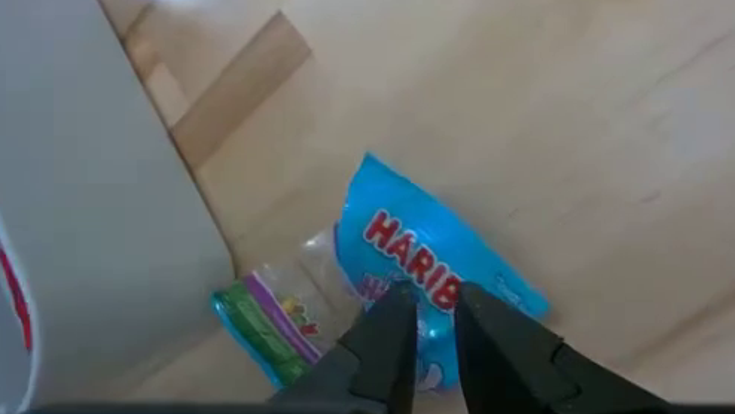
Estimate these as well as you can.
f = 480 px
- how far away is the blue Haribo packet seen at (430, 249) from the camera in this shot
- 14 cm.
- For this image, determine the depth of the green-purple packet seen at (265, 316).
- 16 cm.
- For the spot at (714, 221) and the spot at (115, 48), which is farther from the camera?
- The spot at (115, 48).
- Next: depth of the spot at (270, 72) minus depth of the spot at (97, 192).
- 3 cm.
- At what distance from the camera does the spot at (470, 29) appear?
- 15 cm.
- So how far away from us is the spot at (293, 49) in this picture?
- 18 cm.
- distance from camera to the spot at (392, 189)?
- 15 cm.
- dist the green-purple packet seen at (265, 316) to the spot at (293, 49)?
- 9 cm.
